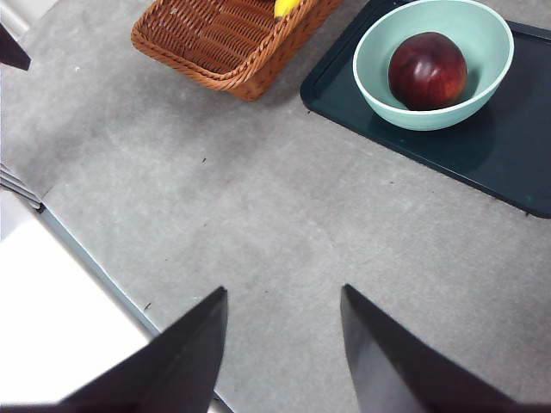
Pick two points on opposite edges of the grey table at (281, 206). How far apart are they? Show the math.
True size ≈ 47.3 cm
Edges: (49, 206), (511, 206)
Size in pixels = 511 - 49 = 462 px
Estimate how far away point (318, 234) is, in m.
0.34
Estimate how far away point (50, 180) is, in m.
0.47
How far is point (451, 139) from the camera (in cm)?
33.2
